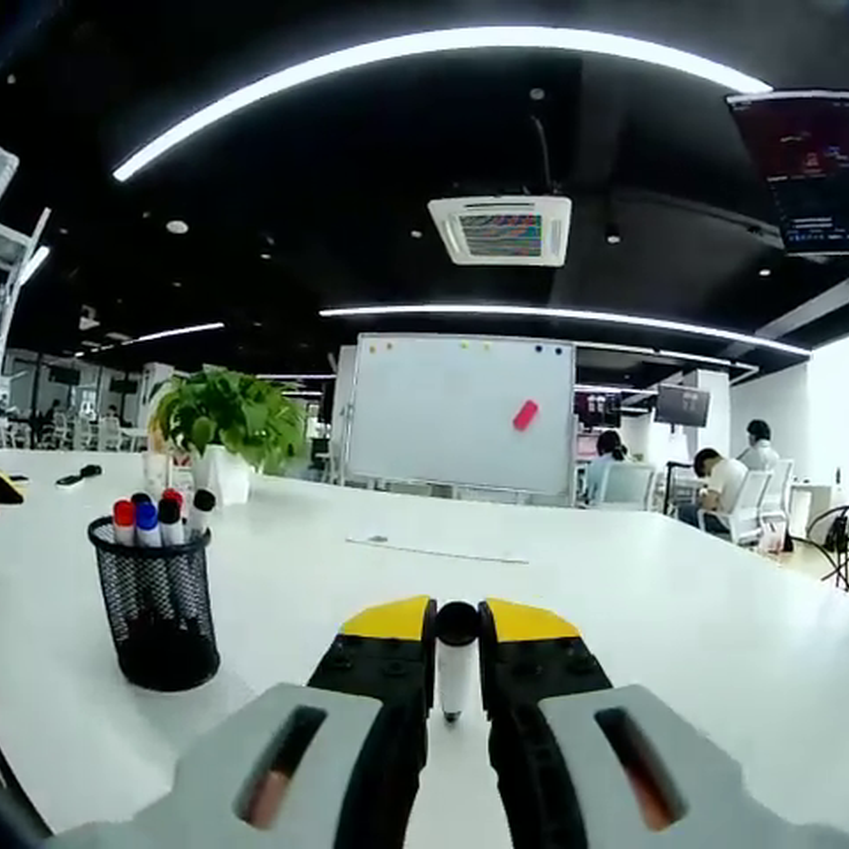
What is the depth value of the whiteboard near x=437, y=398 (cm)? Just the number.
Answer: 147
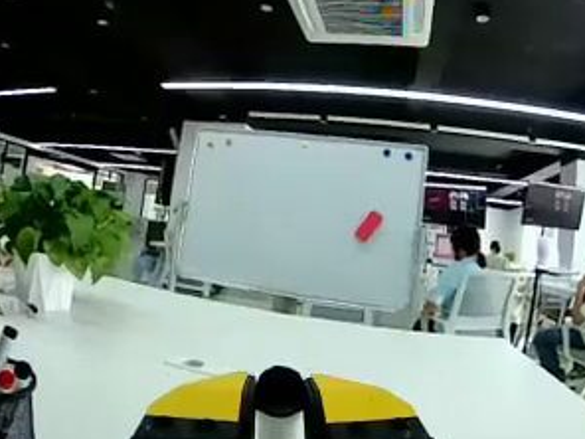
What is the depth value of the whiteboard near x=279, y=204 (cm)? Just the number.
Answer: 153
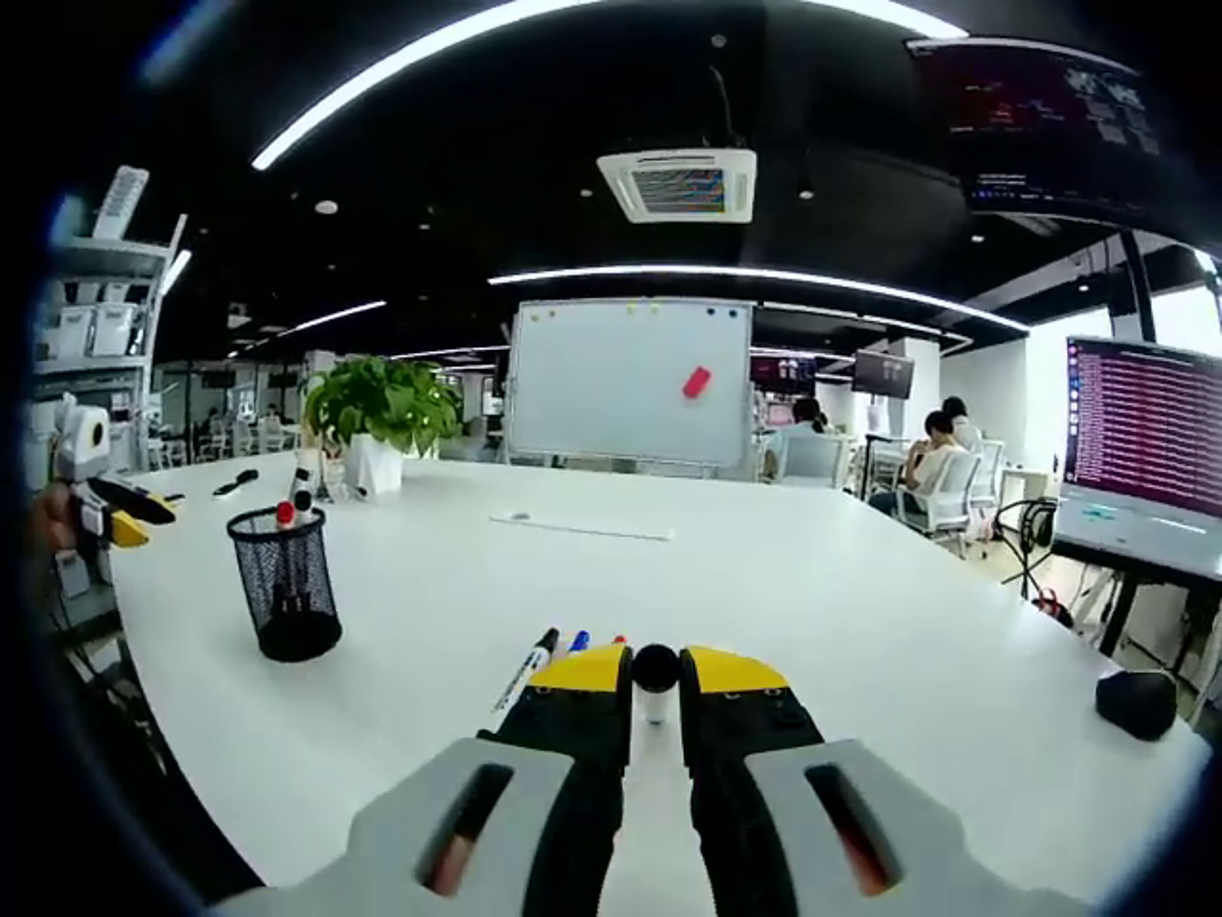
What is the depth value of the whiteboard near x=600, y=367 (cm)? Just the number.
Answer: 144
